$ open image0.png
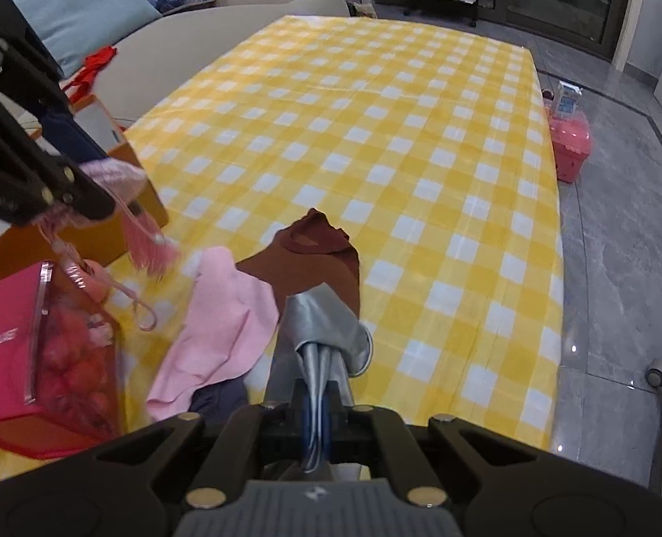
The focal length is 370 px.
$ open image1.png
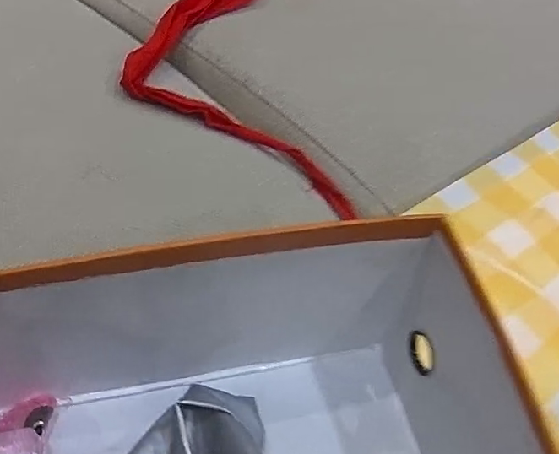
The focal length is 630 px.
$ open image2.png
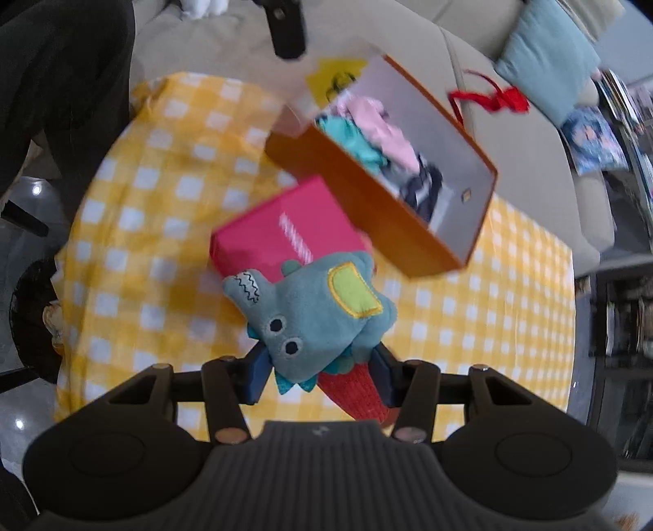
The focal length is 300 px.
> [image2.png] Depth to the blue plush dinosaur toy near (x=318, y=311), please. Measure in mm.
About 131 millimeters.
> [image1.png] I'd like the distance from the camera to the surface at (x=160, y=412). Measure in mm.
It's about 313 millimeters away.
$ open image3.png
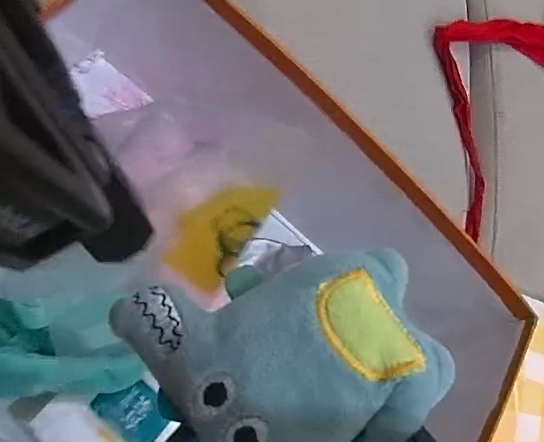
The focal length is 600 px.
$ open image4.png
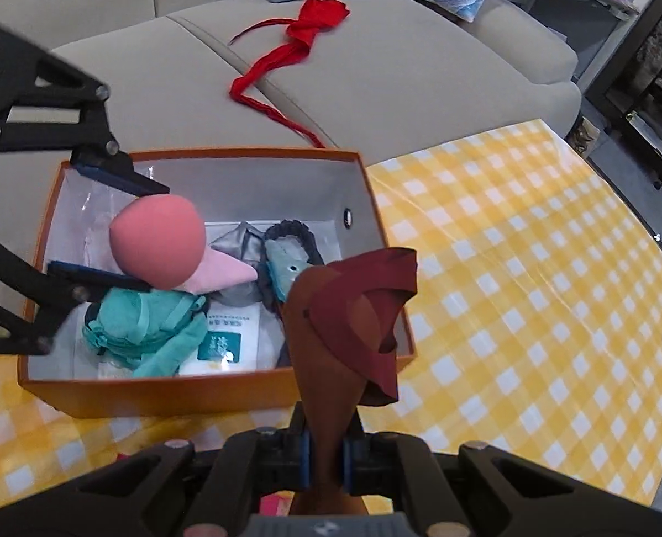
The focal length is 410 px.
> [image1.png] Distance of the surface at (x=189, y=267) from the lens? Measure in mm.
Looks like 251 millimeters.
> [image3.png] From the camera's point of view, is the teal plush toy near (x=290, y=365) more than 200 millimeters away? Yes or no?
No.
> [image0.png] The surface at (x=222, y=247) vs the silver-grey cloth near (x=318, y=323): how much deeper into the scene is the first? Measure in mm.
The surface at (x=222, y=247) sits 215 millimeters further back.
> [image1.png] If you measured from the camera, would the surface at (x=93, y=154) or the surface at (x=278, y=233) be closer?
The surface at (x=278, y=233) is nearer the lens.
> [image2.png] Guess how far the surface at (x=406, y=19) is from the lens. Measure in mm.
Roughly 596 millimeters.
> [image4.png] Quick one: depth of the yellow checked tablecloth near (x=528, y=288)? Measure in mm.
It's roughly 518 millimeters from the lens.
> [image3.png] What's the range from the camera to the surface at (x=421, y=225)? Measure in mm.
It's roughly 317 millimeters from the lens.
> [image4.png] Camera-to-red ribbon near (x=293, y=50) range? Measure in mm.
642 millimeters or so.
